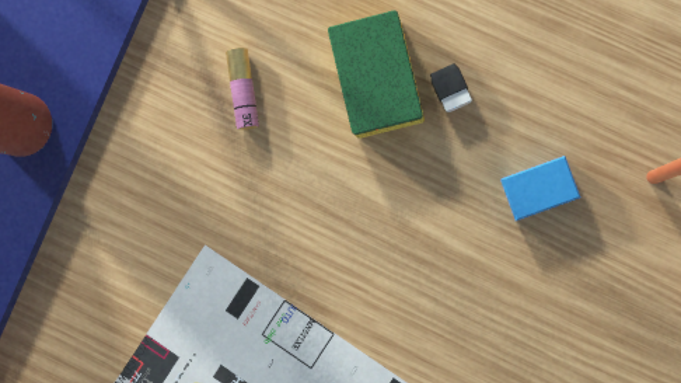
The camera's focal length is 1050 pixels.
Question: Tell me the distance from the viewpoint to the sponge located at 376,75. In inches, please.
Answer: 32.6 in

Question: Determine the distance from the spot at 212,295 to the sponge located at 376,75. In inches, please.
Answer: 8.9 in

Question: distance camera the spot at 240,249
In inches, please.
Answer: 34.2 in

